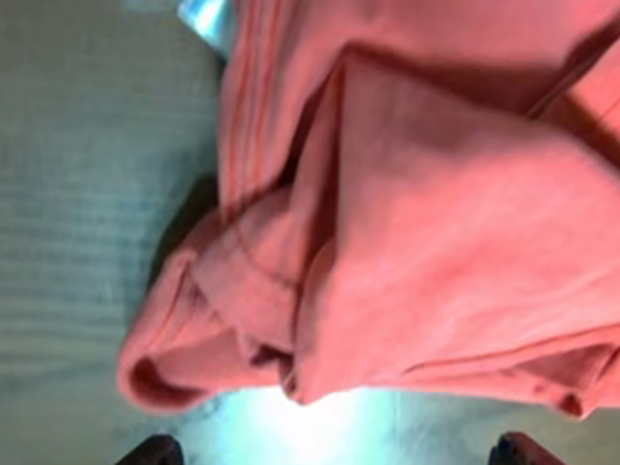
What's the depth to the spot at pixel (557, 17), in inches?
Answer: 7.0 inches
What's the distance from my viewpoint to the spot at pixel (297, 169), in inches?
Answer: 6.8 inches
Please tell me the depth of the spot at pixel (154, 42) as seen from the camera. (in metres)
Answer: 0.178 metres
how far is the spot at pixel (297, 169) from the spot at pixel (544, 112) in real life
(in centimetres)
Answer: 7.5 centimetres
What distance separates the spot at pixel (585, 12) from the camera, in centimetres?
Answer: 17.7 centimetres
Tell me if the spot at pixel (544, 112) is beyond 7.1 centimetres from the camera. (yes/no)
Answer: yes
